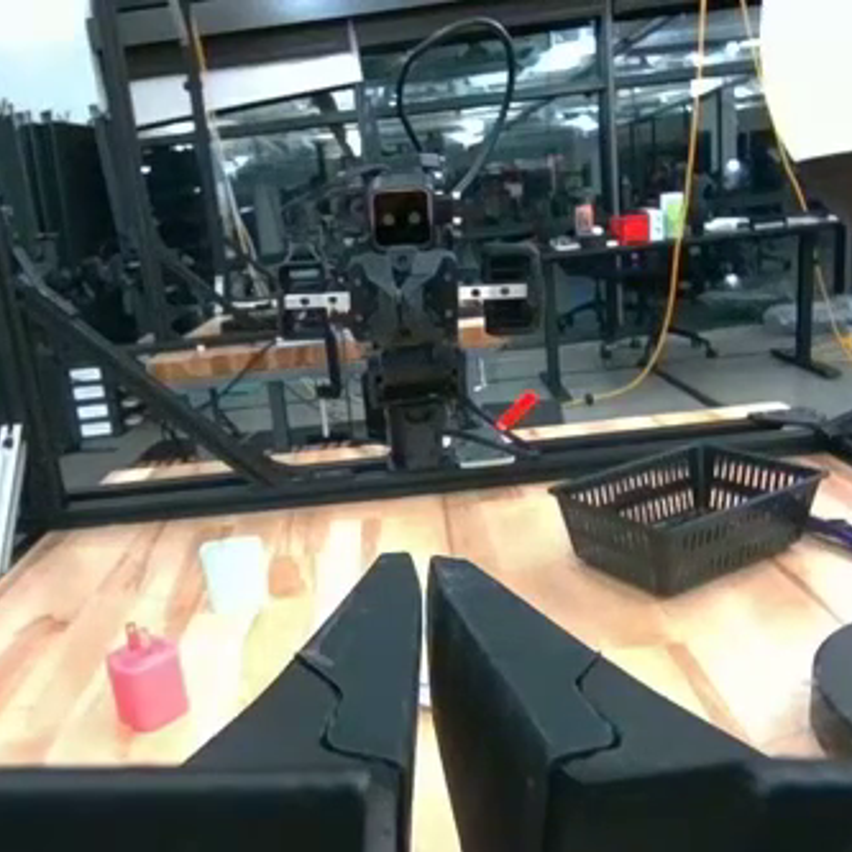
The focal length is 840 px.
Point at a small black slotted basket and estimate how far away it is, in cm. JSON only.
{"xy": [738, 510], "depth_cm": 52.0}
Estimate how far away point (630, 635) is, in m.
0.485
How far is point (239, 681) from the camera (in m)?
0.487
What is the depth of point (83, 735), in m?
0.453
